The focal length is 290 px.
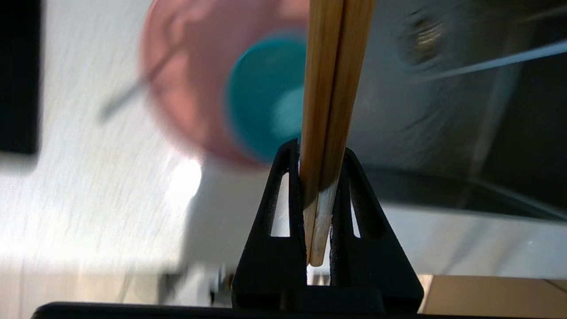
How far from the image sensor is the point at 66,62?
0.249m

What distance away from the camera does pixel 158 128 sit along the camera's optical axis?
28.4 cm

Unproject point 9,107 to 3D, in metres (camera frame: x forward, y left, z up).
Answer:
(0.243, 0.238, 0.049)

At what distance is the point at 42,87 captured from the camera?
24.9 centimetres

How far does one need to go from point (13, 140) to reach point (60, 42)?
97 millimetres

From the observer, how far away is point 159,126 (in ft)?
0.930

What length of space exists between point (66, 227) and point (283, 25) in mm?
297

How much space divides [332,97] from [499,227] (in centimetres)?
49.1

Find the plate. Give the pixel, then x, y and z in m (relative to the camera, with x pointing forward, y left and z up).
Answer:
(185, 88), at (0.272, 0.096, 0.072)

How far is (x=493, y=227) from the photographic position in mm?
438

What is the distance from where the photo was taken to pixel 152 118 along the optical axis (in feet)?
0.917

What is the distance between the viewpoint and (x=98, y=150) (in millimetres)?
275

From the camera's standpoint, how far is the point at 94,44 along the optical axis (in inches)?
9.89

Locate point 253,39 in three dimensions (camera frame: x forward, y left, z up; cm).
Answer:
(28.0, 3.2, 12.2)

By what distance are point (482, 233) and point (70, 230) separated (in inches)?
21.25
